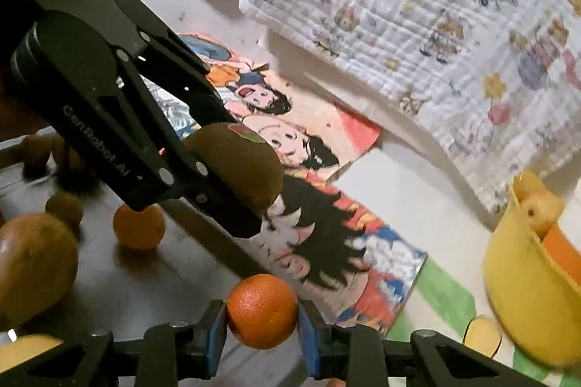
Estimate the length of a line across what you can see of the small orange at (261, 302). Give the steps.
Real size: about 3.1 cm
Opposite edges: (258, 274), (267, 348)
Size in the image = sqrt((267 - 258)^2 + (348 - 274)^2) = 75 px
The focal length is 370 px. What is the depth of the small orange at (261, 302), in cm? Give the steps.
Depth = focal length * real size / size in the image = 370 * 3.1 / 75 = 15.3 cm
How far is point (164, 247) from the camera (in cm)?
24.8
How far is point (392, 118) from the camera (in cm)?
43.3
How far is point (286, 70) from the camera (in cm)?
50.2
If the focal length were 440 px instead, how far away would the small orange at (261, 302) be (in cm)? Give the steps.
Depth = focal length * real size / size in the image = 440 * 3.1 / 75 = 18.2 cm
